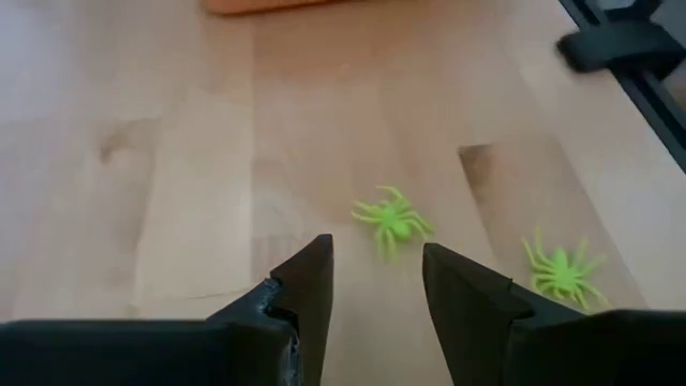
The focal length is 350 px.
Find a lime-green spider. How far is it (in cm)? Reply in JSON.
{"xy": [558, 277], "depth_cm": 12.2}
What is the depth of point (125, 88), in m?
0.19
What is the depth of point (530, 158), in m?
0.15
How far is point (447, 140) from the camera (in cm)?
15.6
